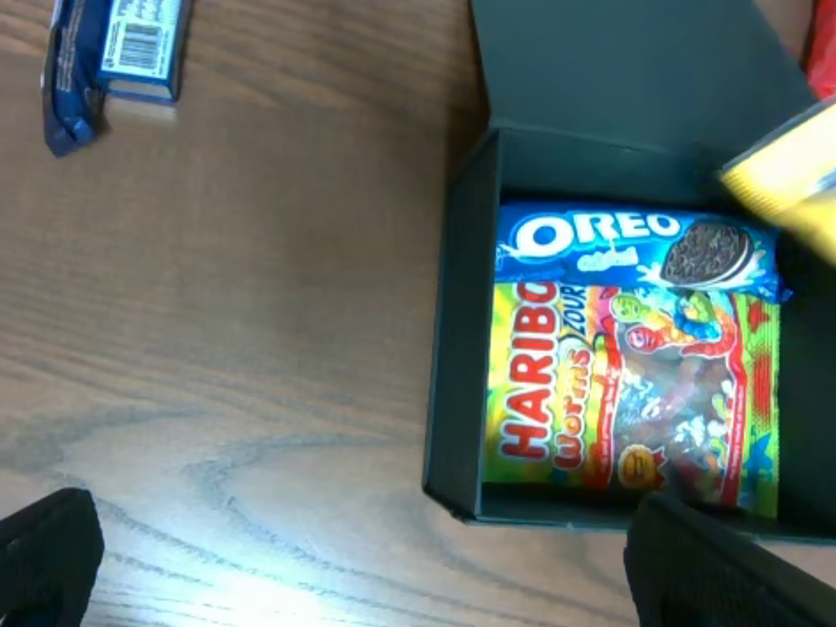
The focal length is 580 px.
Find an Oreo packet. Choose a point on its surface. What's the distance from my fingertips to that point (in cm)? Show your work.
Where the fingertips would meet: at (352, 523), depth ≈ 9.5 cm
Oreo packet: at (580, 245), depth ≈ 30.3 cm
Forward = object depth - fingertip depth = 30.3 - 9.5 = 20.8 cm
Right of the fingertips ≈ 11.8 cm
Down from the fingertips ≈ -7.3 cm
Distance = √(forward² + right² + down²) = √(20.8² + 11.8² + (-7.3)²) = 25.0 cm
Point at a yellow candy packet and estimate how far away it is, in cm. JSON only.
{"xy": [828, 178], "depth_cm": 19.9}
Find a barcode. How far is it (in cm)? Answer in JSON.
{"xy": [144, 36], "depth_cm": 31.1}
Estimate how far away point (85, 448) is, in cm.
30.3
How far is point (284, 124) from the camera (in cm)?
33.9
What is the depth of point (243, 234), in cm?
32.7
